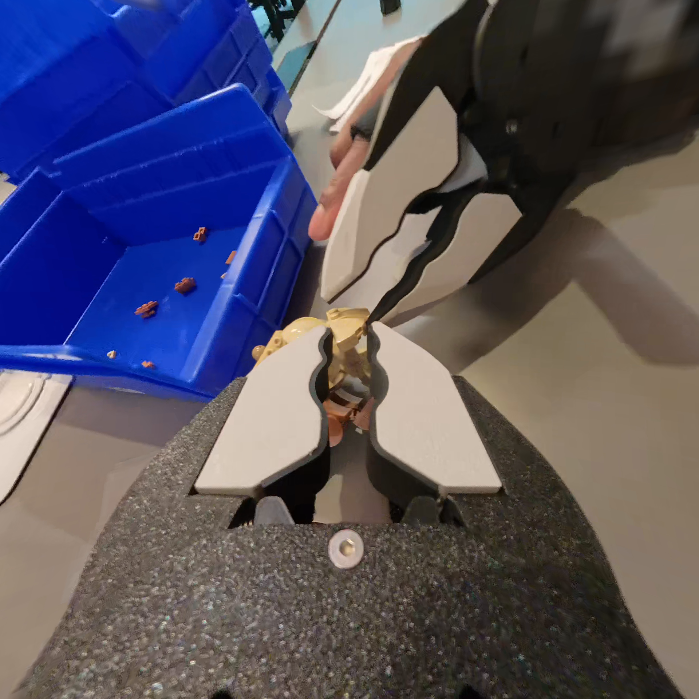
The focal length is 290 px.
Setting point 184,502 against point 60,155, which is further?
point 60,155

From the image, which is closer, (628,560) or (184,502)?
(184,502)

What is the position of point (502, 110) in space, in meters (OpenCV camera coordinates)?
(0.062, -0.096, 0.118)

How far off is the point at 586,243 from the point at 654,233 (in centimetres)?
3.6

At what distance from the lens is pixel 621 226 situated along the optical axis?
198 mm

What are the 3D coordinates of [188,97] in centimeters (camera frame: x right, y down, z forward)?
(-14.5, -22.7, 26.4)

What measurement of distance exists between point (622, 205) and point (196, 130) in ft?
1.067

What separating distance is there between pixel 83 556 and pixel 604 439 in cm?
36.3

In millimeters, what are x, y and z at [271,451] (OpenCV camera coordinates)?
(-19, 25, 71)

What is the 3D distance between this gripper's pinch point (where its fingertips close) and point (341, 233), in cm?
4.4

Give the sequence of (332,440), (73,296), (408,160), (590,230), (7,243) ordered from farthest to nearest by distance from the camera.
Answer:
(73,296) > (7,243) > (590,230) > (332,440) > (408,160)

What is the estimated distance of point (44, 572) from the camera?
0.763 feet

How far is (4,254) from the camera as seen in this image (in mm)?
290

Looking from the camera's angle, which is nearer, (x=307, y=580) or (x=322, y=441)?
(x=307, y=580)

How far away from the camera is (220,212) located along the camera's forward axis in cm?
30.3

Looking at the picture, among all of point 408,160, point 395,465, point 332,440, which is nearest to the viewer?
point 395,465

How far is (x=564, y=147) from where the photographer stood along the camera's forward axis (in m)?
0.129

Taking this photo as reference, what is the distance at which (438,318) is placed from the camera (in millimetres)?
215

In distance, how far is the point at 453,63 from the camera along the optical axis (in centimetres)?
11.1

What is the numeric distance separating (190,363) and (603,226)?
28.4 centimetres

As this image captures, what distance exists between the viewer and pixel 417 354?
10.5cm

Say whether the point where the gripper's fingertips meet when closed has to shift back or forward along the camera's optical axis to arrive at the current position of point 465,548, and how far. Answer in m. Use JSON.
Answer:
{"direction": "back", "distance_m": 0.094}

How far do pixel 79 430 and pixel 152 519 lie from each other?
0.337m

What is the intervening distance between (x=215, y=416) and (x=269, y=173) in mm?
245

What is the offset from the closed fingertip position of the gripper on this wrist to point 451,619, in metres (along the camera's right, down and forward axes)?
(0.015, 0.048, -0.102)

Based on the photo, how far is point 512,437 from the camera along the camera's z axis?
74 millimetres

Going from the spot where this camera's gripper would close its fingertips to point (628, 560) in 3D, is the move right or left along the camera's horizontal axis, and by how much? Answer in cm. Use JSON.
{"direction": "right", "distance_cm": 12.2}
